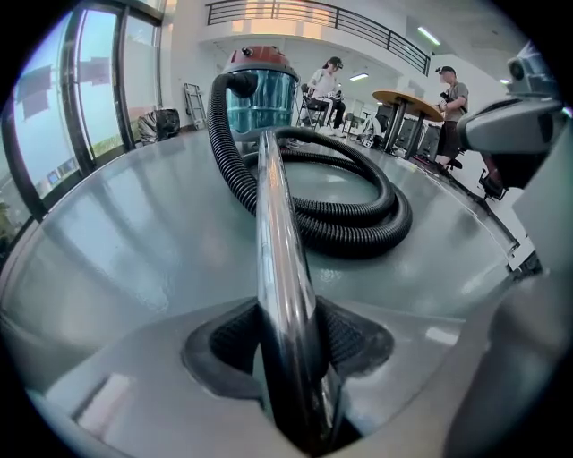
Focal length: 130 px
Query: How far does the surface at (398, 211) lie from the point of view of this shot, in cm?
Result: approximately 23.3 centimeters
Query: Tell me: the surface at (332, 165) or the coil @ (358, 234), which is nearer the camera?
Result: the coil @ (358, 234)
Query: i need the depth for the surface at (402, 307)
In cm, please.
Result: approximately 13.8 centimeters
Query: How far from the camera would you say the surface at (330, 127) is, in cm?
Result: approximately 160.6 centimeters
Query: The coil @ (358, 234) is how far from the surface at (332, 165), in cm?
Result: approximately 37.4 centimeters
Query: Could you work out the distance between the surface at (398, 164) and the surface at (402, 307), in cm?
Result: approximately 134.0 centimeters
